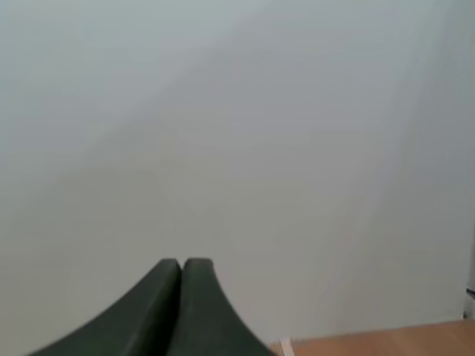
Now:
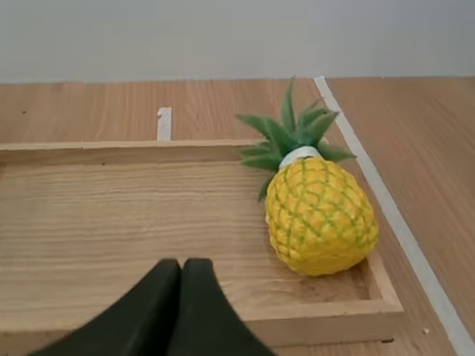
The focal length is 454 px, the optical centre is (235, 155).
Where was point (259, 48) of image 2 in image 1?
hidden
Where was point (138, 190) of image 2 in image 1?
out of view
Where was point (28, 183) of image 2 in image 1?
out of view
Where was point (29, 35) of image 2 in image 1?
hidden
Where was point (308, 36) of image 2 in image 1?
[275, 316]
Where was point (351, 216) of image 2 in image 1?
out of view
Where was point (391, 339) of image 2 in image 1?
out of view
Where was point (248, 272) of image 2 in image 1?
out of view
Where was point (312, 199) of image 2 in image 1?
out of view
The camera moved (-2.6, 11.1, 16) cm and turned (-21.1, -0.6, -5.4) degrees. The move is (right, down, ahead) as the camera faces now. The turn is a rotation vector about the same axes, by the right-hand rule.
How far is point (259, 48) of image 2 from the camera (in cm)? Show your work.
In image 1: hidden, so can't triangulate
Depth ≈ 46.8 cm
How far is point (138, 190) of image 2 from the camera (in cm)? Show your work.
In image 1: out of view, so can't triangulate
Depth ≈ 32.0 cm
